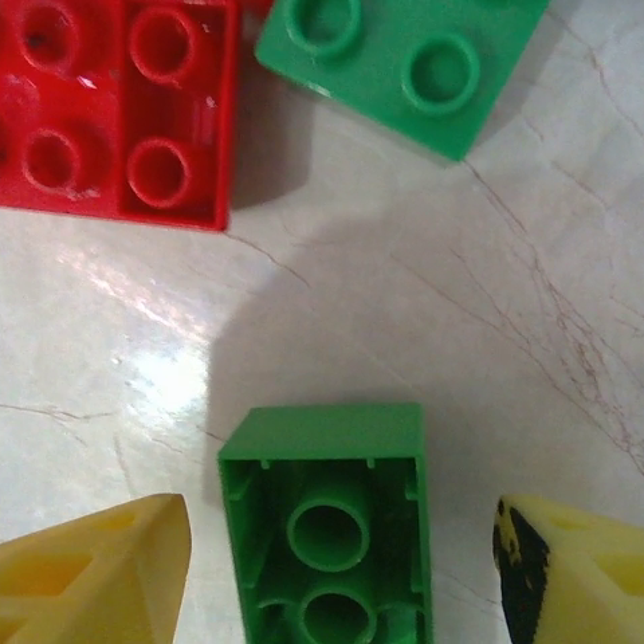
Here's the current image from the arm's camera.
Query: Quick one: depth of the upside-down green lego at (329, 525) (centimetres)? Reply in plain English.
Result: The distance between the lens and the upside-down green lego at (329, 525) is 9.0 centimetres.
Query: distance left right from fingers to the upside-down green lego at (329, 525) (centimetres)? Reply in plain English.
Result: The left/right displacement of the upside-down green lego at (329, 525) relative to the tool tip is 0.2 centimetres to the left.
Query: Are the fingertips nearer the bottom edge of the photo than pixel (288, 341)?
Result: Yes.
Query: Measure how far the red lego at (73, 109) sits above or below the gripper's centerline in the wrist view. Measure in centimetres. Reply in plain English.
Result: In end-effector coordinates, the vertical delta from the gripper's pointing axis to the red lego at (73, 109) is 6.7 centimetres up.
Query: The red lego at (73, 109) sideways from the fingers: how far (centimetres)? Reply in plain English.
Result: Seen from the wrist camera, the red lego at (73, 109) is offset from the fingertips by 3.9 centimetres to the left.
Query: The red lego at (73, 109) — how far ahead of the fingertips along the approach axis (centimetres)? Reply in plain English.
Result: Measured along the approach axis, the fingertips are short of the red lego at (73, 109) by 1.3 centimetres.
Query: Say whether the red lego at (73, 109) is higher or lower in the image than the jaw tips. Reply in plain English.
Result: The red lego at (73, 109) is higher in the image.
